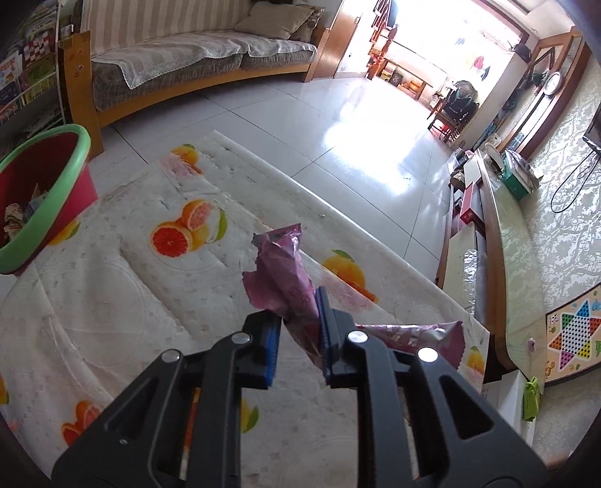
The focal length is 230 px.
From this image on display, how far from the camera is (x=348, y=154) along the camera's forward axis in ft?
4.06

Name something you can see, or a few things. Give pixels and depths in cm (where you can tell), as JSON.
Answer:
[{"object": "purple wrapper", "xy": [286, 289], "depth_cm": 10.1}, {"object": "white table cover", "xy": [113, 300], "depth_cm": 14.3}, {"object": "star board", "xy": [575, 338]}, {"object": "sofa", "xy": [180, 53], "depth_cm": 69.5}]

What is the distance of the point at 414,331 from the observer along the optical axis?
0.340 feet

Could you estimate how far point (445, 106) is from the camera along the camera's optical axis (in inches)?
80.19

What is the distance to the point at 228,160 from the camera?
0.897 ft

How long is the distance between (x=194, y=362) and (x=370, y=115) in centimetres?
214.6

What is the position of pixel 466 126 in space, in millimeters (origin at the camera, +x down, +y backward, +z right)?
(-1293, -1983, 1993)

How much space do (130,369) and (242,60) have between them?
4.731 feet

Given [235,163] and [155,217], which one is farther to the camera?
[235,163]

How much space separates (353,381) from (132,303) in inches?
7.08

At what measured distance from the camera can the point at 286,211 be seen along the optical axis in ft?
0.84

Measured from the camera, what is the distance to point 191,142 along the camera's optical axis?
27.2 cm

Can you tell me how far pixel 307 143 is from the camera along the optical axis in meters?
1.17

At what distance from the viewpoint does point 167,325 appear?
0.502ft

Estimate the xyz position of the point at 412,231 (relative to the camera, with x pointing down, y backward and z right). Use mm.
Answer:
(-21, -1040, 555)

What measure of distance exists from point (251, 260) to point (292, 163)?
0.89 m

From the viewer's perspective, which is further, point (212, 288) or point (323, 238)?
point (323, 238)

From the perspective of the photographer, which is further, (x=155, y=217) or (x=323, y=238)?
(x=323, y=238)
